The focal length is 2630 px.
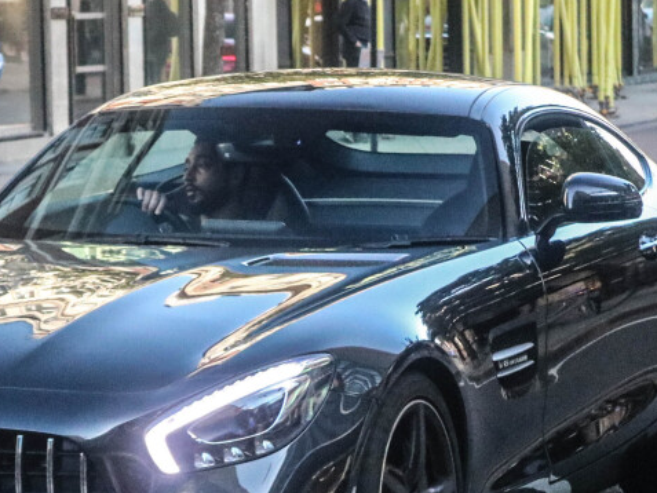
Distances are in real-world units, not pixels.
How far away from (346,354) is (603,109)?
1272 inches

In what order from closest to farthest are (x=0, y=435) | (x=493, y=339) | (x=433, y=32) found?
(x=0, y=435), (x=493, y=339), (x=433, y=32)

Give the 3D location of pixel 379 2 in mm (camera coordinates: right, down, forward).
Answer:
(755, -3664, 39837)

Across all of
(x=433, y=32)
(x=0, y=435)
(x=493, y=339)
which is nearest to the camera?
(x=0, y=435)

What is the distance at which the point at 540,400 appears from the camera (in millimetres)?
7133

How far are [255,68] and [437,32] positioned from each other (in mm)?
4001

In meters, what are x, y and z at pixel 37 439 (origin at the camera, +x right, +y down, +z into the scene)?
(-0.64, 0.43, 5.76)

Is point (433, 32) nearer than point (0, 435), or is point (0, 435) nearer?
point (0, 435)

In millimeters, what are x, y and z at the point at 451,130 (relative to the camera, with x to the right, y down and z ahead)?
(339, -322, 7373)

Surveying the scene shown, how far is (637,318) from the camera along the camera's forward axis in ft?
25.7

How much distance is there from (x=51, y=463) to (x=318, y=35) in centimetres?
3356

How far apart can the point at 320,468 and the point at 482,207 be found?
155cm

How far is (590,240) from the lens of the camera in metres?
7.57

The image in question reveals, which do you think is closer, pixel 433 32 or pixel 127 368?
pixel 127 368

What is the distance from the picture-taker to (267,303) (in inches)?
248

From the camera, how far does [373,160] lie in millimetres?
7279

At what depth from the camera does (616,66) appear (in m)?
39.2

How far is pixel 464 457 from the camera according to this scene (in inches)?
263

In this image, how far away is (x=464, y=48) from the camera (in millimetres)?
41837

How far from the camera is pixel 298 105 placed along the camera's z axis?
7453 millimetres

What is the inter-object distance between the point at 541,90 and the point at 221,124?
51.2 inches

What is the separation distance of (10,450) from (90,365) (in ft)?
0.94

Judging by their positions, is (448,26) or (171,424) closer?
(171,424)
